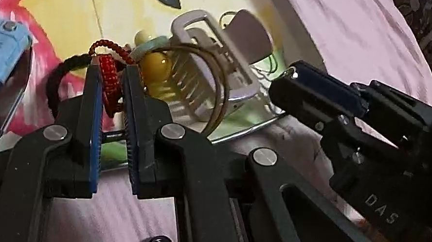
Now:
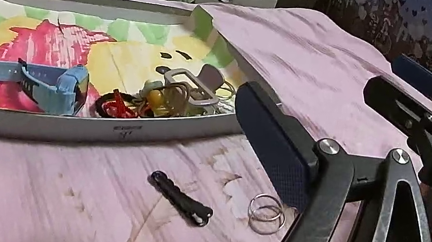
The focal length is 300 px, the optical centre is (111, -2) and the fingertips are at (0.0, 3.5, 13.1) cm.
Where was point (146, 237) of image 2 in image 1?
out of view
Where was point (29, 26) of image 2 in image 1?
out of view
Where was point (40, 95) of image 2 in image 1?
out of view
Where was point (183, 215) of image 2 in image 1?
out of view
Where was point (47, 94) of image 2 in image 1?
out of view
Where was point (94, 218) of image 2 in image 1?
out of view
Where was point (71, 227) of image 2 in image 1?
out of view
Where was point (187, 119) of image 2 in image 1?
[220, 136]
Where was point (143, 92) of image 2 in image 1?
[135, 54]
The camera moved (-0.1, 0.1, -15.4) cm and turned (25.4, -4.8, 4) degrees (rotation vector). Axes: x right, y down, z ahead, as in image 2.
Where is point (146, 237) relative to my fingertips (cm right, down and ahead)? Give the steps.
Same point in image 1: out of view, so can't triangulate
Depth by eye ≈ 13.7 cm
Right of the camera ≈ 2.1 cm
Down from the camera ≈ 14.4 cm
From the fingertips = (right, down, depth) - fingertips = (2.1, 14.4, 13.7) - (0.0, 3.5, 13.1) = (2.1, 10.9, 0.6) cm
Between the fingers? no
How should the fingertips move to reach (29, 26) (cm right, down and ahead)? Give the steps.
Same point in image 1: out of view, so can't triangulate
Depth by eye ≈ 37.8 cm
Right of the camera ≈ -10.6 cm
Down from the camera ≈ 3.6 cm
From the fingertips = (right, down, depth) - fingertips = (-10.6, 3.6, 37.8) - (0.0, 3.5, 13.1) = (-10.6, 0.1, 24.7) cm
Between the fingers? no
